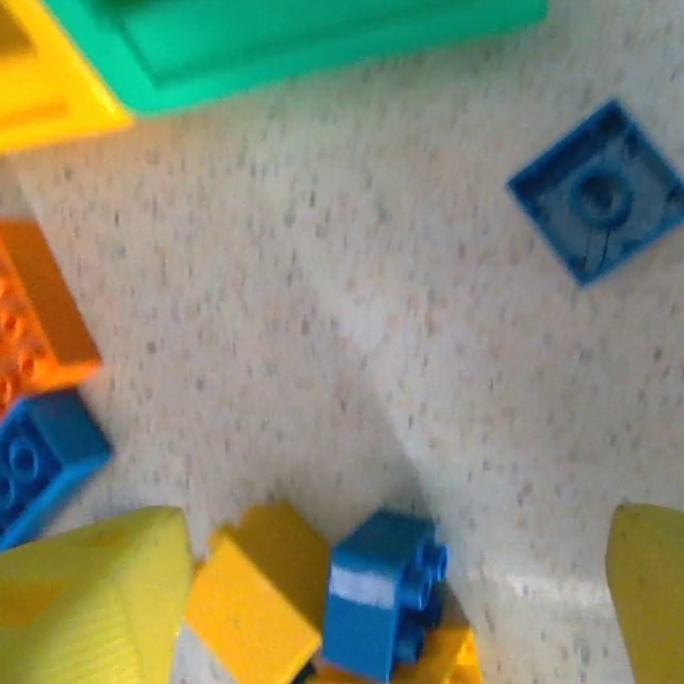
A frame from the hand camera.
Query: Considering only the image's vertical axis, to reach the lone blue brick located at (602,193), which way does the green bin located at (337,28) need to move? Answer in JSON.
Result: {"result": "down"}
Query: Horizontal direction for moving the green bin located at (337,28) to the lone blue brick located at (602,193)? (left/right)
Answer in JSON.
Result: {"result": "right"}
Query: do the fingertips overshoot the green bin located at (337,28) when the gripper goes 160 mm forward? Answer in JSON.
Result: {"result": true}
